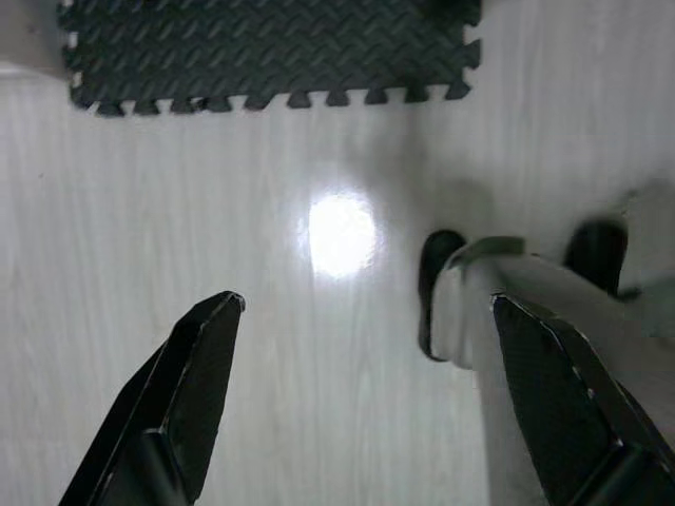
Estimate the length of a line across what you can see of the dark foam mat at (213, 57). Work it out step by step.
True size ≈ 58.9 cm
Endpoints: (63, 57), (480, 57)
Size in the image = 480 - 63 = 417 px
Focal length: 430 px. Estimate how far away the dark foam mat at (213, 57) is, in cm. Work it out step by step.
Depth = focal length · true size / size in the image = 430 · 58.9 / 417 = 60.7 cm
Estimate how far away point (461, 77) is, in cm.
58.3
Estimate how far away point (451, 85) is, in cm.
58.8
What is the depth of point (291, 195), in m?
0.646
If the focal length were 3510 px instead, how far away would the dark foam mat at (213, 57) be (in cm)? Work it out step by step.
Depth = focal length · true size / size in the image = 3510 · 58.9 / 417 = 495.8 cm
